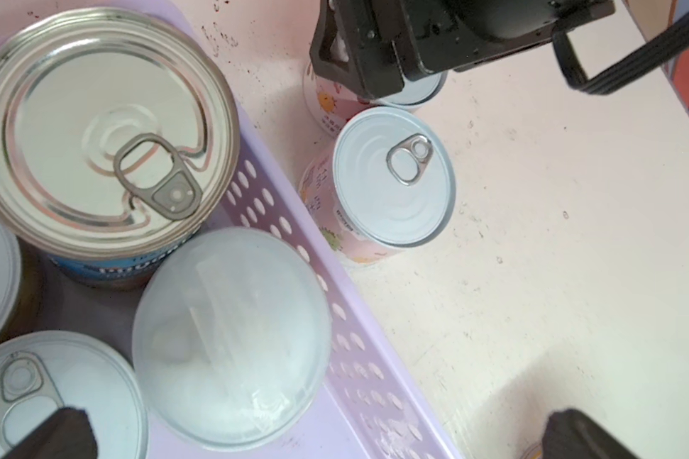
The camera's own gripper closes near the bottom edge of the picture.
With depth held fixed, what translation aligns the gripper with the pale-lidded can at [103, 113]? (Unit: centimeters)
7.3 to the left, 2.9 up

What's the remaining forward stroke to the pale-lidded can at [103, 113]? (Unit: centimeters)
9.2

